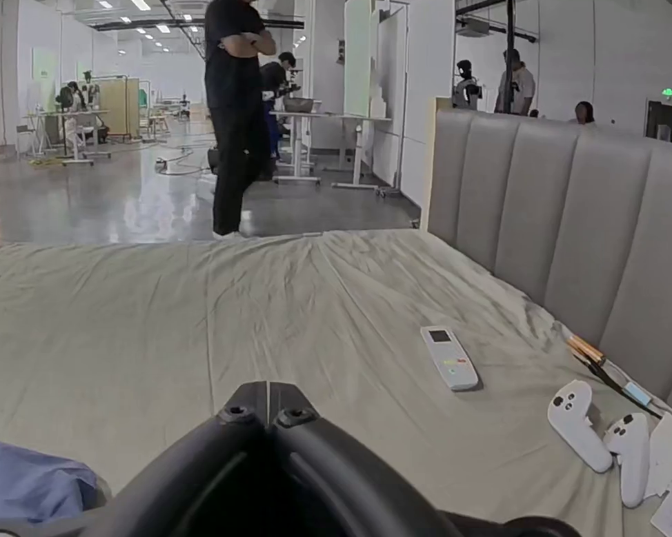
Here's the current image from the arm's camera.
1. Can you estimate how far the surface at x=135, y=104 is from the surface at x=152, y=114 (m)? A rough figure will do. Leave out the unit.
0.4
2. Are the camera and the surface at x=192, y=214 more than 2 metres apart? Return a boolean.
True
3. how far the surface at x=392, y=294 from the surface at x=192, y=214
Measure in m. A rough figure will do. Leave out the unit.
2.4
4. Is the separation between the surface at x=383, y=79 and the camera under 6.8 metres? Return a boolean.
True
5. Between the surface at x=392, y=294 and the surface at x=152, y=114, what's closest to the camera?
surface at x=392, y=294
